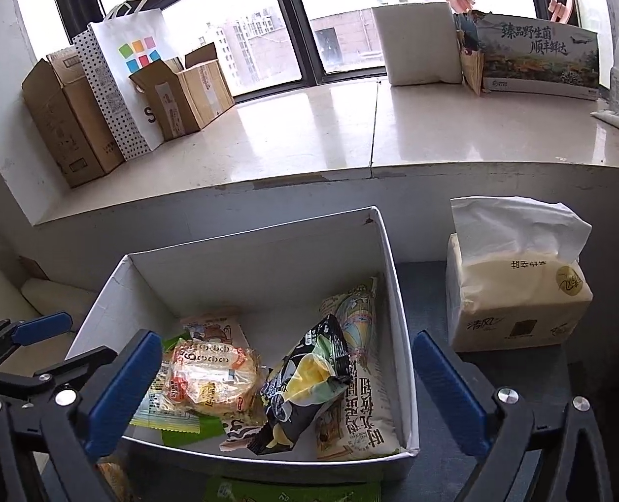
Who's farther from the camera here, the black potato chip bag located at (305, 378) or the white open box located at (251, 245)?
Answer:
the white open box
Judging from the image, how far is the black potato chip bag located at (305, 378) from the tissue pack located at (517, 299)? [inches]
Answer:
~7.1 inches
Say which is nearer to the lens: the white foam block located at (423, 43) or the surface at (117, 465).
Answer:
the surface at (117, 465)
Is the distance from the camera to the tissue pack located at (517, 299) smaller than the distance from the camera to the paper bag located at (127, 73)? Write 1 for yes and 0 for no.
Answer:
1
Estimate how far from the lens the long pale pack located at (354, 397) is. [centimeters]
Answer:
~20.5 centimeters
